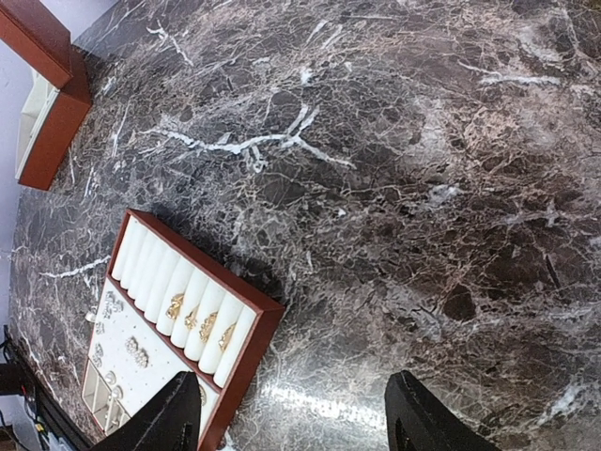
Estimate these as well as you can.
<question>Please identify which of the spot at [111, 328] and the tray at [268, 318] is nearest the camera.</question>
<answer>the tray at [268, 318]</answer>
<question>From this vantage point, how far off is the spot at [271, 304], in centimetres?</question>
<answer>17.5 cm</answer>
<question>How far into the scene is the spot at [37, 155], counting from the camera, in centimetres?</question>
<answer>37.3 cm</answer>
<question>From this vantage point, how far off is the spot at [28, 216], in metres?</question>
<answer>0.478 m</answer>
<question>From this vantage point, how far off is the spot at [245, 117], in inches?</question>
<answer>8.7 in</answer>
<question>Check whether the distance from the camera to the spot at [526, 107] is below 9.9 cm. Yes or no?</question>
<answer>no</answer>
